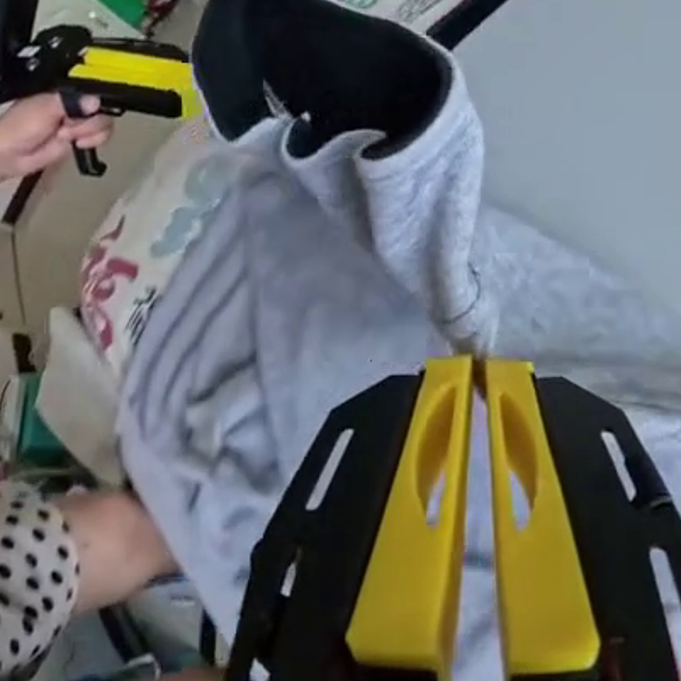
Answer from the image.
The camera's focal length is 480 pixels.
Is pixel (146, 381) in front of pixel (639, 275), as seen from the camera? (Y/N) N
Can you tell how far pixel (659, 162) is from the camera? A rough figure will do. Pixel (659, 162) appears at a camera distance of 33 centimetres.
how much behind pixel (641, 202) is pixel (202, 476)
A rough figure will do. Measured from the camera, pixel (202, 476) sits behind pixel (641, 202) by 16 centimetres.
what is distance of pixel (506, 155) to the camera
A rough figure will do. The distance between the camera and pixel (506, 155) comes out to 41 centimetres.
